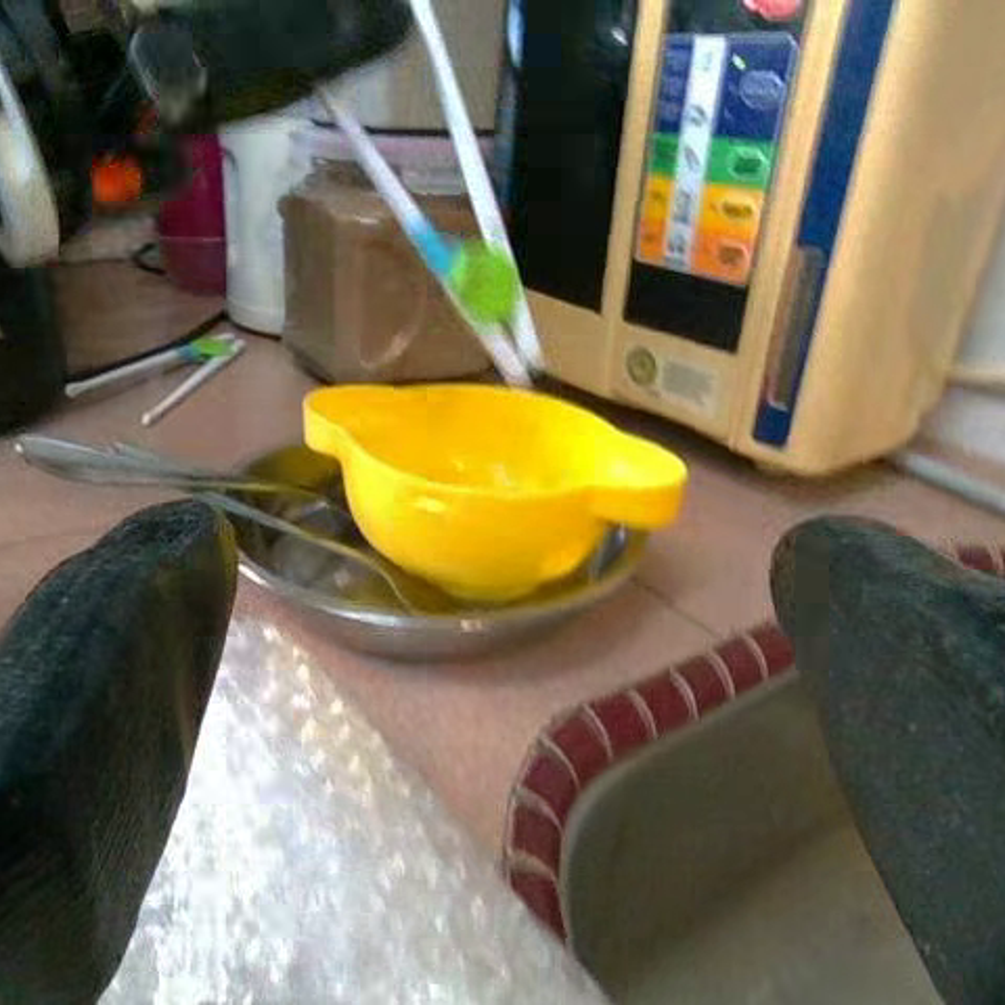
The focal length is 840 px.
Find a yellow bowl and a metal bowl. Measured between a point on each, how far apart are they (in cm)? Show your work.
Yellow bowl: pixel (472, 524), depth ≈ 27.1 cm
Metal bowl: pixel (350, 622), depth ≈ 26.2 cm
Difference across the image ≈ 4.9 cm
Depth difference = 27.1 - 26.2 = 0.9 cm
Distance = √(difference across the image² + depth difference²) = √(4.9² + 0.9²) = 5.0 cm
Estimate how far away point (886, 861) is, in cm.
8.0
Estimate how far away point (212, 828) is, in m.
0.16
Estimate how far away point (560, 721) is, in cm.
25.6
